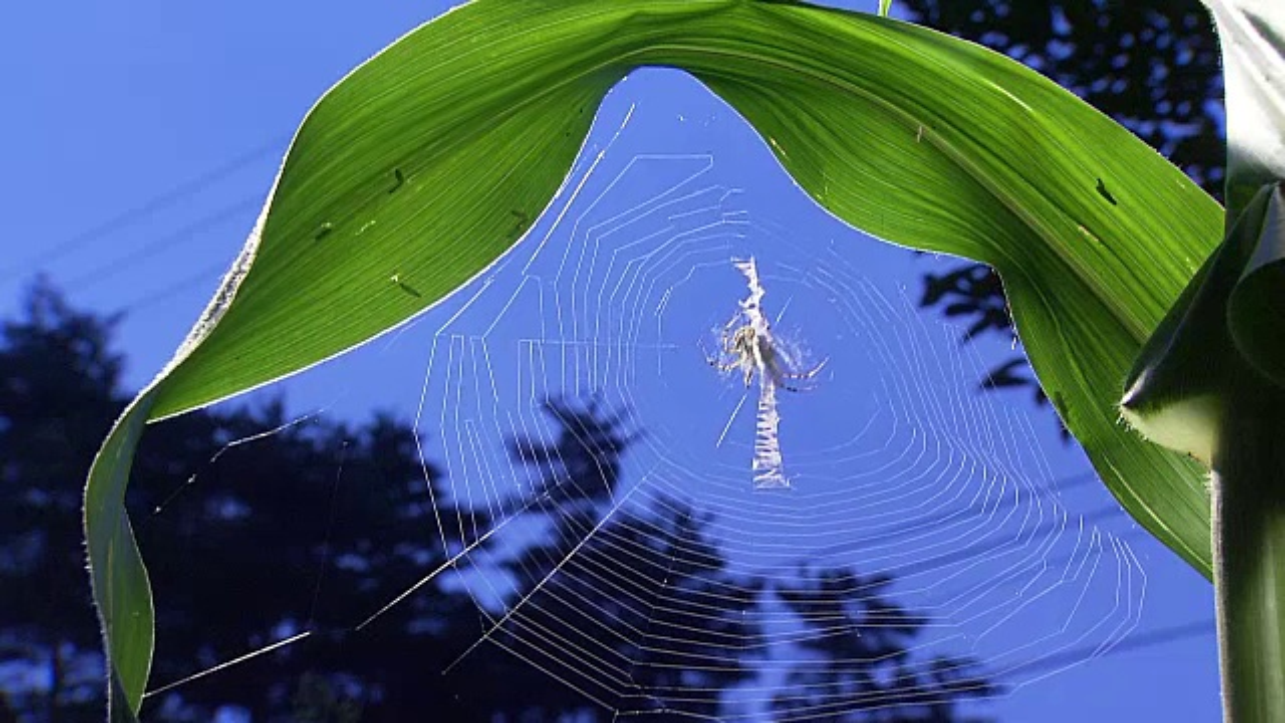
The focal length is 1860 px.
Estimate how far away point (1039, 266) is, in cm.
27.8
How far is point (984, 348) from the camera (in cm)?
53.5
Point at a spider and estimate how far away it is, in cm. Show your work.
Position in the image: (757, 358)
Edges: (721, 342), (810, 378)
Apparent size = sqrt((810 - 721)^2 + (378 - 342)^2) = 96 px
True size: about 2.8 cm
Depth = focal length * true size / apparent size = 1860 * 2.8 / 96 = 54.2 cm
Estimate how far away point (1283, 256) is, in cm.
24.0
